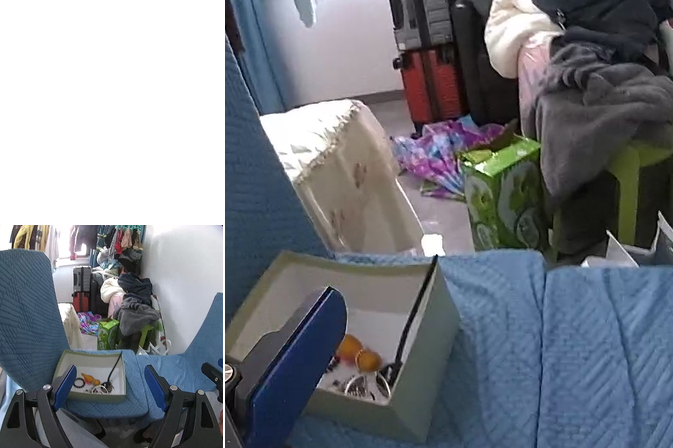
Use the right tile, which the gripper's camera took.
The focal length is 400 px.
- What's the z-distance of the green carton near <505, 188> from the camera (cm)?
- 91.2 centimetres.
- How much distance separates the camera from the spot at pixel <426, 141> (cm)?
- Maybe 158.6 centimetres.
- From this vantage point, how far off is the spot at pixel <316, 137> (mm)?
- Close to 754 millimetres.
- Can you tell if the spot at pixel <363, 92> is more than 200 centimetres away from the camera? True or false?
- true
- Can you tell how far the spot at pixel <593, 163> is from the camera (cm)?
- About 71.9 centimetres from the camera.
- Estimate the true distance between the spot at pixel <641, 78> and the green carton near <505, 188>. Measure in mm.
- roughly 393 millimetres
